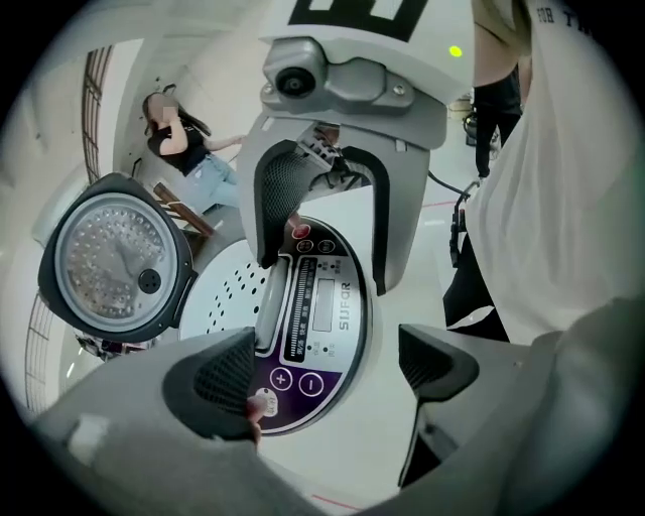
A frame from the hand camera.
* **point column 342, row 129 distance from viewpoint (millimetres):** 86
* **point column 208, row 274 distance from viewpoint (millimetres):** 258
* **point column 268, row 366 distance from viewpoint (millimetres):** 87
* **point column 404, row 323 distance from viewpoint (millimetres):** 244
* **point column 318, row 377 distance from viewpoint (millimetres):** 81
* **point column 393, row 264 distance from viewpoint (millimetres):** 104
